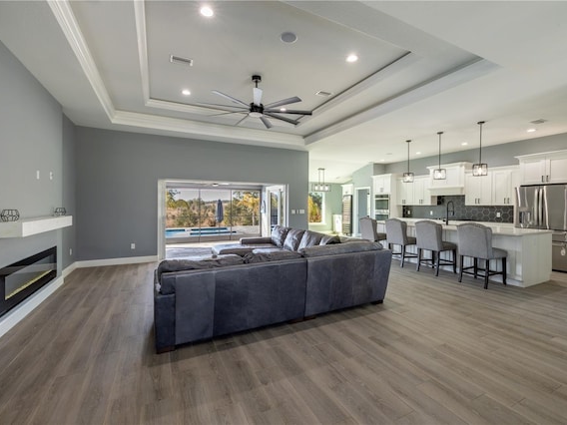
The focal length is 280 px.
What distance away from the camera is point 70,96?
14.5 feet

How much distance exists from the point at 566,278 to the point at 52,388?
292 inches

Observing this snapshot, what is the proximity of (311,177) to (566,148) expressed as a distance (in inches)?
315

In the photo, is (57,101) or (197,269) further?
(57,101)

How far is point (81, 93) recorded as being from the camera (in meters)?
4.28

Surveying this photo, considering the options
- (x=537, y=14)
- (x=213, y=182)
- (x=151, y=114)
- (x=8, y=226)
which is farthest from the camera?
(x=213, y=182)

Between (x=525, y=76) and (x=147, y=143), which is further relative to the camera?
(x=147, y=143)

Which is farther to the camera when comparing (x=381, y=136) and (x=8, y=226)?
(x=381, y=136)

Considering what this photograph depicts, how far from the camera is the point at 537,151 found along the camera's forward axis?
6194 mm

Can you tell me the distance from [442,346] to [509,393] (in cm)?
67

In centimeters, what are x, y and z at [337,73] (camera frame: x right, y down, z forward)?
(80, -202, 407)

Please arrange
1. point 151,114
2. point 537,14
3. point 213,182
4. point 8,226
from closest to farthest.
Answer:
point 537,14
point 8,226
point 151,114
point 213,182

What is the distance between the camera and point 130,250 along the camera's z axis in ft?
21.2

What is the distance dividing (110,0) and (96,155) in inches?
173

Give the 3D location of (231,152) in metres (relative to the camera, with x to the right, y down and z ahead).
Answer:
(-1.33, -1.54, 7.30)

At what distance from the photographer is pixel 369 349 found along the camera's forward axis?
8.40ft

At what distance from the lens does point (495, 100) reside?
4.10 m

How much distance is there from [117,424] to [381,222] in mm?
6218

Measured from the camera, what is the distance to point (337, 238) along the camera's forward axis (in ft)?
13.5

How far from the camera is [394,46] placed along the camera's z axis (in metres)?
3.32

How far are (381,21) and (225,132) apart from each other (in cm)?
468

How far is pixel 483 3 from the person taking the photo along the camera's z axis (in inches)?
85.7

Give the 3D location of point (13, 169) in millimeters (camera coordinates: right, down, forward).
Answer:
(-2962, -477, 3253)
